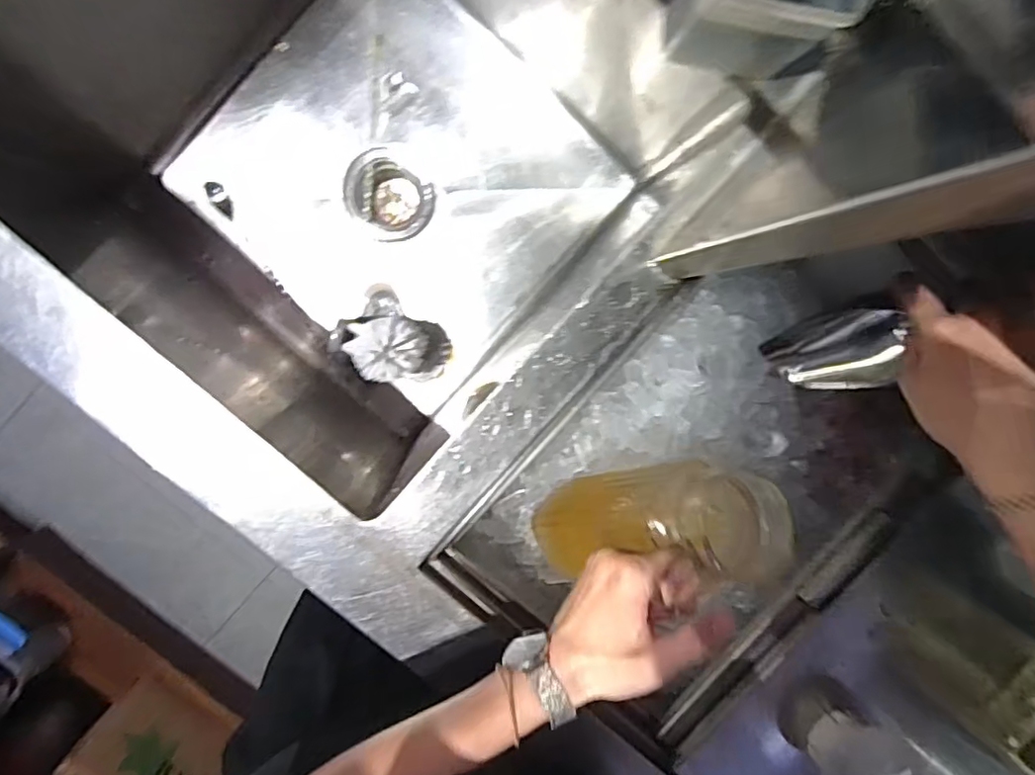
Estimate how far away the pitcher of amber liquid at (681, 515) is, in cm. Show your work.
Edge pixels: (532, 517), (793, 525)
Physical size ≈ 21.6 cm
Size in the image = √((793 - 532)² + (525 - 517)²) = 261 px
Focal length ≈ 600 px
Distance from the camera = focal length · physical size / size in the image = 600 · 21.6 / 261 = 49.7 cm
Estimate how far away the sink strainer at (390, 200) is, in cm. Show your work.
Edge pixels: (349, 164), (425, 228)
Physical size ≈ 12.6 cm
Size in the image = √((425 - 349)² + (228 - 164)²) = 99 px
Distance from the camera = focal length · physical size / size in the image = 600 · 12.6 / 99 = 76.4 cm
